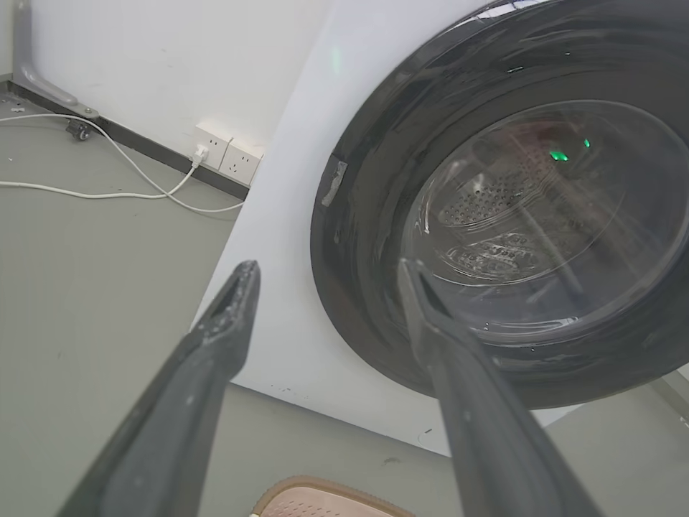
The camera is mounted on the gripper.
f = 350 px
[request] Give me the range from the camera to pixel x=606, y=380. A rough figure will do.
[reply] 45 centimeters.
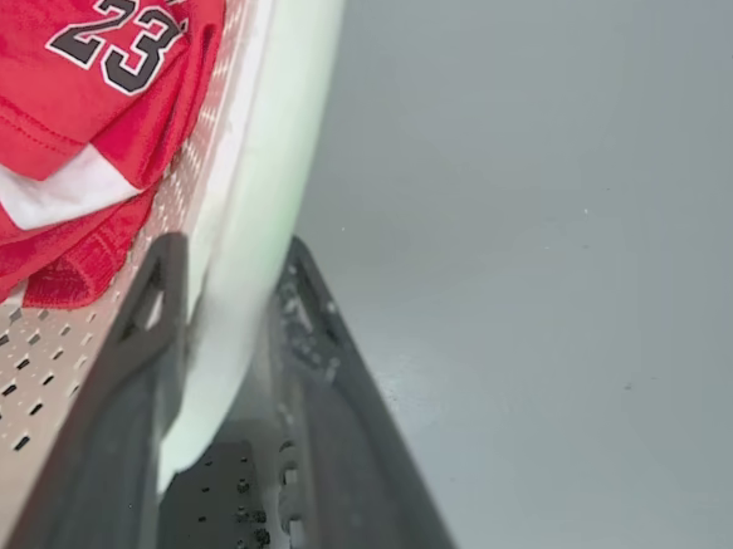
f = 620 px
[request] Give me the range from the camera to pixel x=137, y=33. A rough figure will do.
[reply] 20 centimeters.
